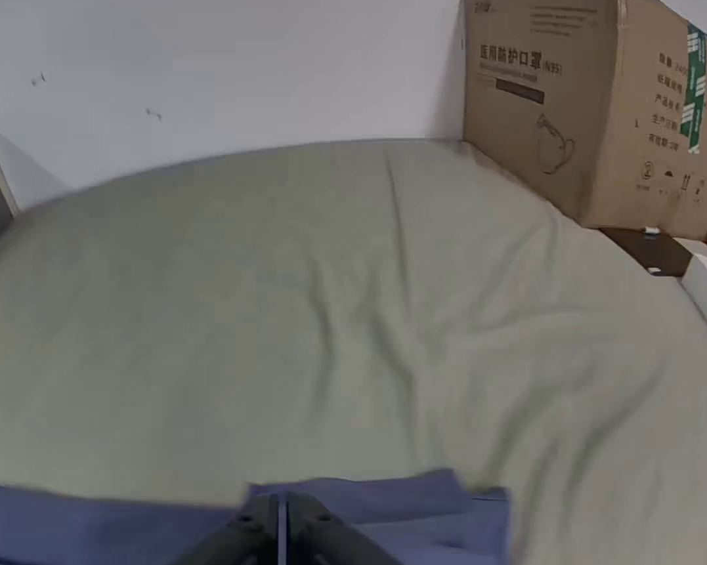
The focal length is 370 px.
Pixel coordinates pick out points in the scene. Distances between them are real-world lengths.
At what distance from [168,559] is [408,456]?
0.21m

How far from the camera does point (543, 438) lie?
11.71 inches

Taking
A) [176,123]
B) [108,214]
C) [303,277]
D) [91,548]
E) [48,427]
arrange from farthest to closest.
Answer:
[176,123] → [108,214] → [303,277] → [48,427] → [91,548]

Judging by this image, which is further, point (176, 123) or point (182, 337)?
point (176, 123)

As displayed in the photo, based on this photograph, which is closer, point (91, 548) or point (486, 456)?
point (91, 548)

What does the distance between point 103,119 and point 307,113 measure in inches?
24.00

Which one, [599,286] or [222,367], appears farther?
[599,286]

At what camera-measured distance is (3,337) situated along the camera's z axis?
0.39m

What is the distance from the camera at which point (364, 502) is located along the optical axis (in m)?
0.25

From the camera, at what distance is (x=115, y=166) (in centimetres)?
97.2

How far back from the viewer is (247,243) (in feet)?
1.86

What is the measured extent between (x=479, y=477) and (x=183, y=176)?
932 mm

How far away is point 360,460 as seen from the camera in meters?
0.28

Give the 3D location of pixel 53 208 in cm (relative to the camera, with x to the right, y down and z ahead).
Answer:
(-85.9, -26.1, 84.7)

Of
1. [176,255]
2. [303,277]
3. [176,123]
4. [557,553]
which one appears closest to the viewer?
[557,553]

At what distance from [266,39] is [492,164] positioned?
0.68 metres

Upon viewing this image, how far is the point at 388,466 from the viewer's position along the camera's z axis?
27.6 centimetres

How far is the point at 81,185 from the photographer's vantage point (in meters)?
0.97

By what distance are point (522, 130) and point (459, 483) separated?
85.0cm

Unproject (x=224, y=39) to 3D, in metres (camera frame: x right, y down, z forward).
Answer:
(-0.310, -0.688, 0.861)

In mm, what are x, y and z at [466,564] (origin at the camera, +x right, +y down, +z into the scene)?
(89, 186, 202)

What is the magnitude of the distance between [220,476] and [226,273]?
30.2 cm

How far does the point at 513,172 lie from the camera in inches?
35.41
